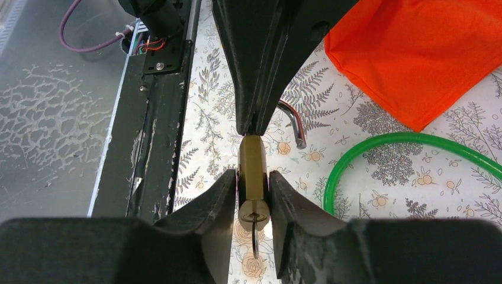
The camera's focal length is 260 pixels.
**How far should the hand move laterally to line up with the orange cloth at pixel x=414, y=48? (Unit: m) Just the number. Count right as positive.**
0.220

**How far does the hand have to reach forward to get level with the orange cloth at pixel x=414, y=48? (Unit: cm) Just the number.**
24.2

